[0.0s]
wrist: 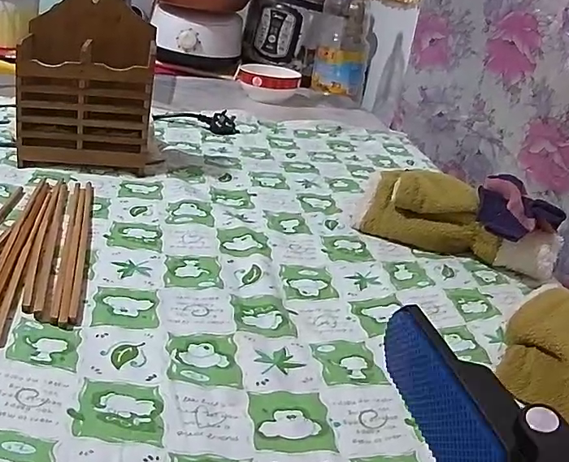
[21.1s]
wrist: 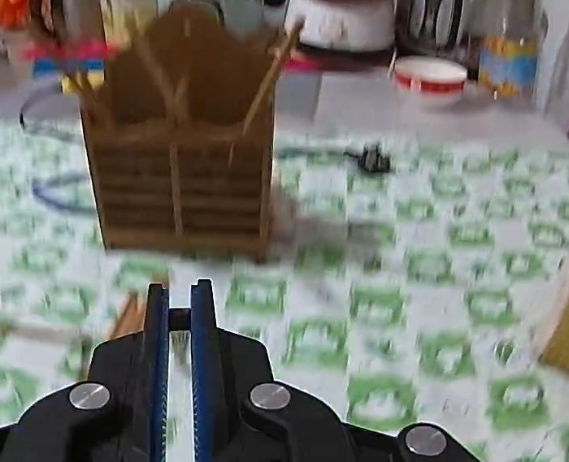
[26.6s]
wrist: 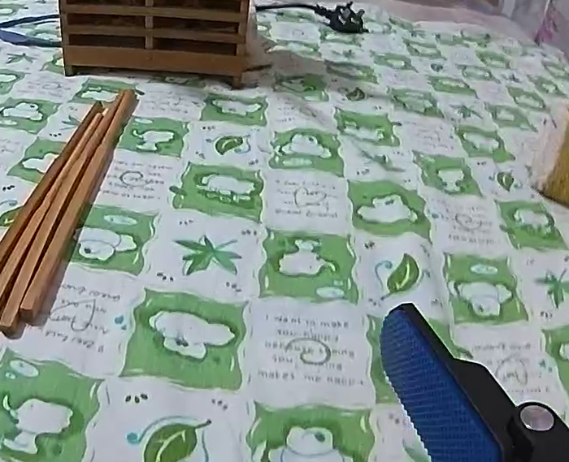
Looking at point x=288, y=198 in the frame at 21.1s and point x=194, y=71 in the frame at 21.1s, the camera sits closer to point x=194, y=71 in the frame at 21.1s.
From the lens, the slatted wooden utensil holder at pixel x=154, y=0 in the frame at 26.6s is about 321mm away.
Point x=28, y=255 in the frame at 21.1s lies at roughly 390mm from the camera.
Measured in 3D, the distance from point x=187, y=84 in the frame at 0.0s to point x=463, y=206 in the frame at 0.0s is 685mm.
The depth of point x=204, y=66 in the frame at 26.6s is 355mm.
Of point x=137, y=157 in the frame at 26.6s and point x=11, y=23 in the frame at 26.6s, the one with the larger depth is point x=11, y=23 in the frame at 26.6s.
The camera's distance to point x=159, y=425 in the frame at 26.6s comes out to 155mm.
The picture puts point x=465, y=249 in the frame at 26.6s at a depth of 252mm.
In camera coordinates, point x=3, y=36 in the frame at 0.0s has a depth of 993mm.
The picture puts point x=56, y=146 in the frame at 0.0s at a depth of 479mm.
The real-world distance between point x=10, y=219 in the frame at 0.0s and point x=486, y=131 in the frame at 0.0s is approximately 655mm.
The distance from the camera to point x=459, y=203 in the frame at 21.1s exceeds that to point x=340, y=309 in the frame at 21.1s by 135mm.
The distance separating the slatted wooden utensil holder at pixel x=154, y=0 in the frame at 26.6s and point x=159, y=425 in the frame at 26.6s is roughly 288mm.
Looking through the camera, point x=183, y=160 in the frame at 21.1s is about 367mm away.
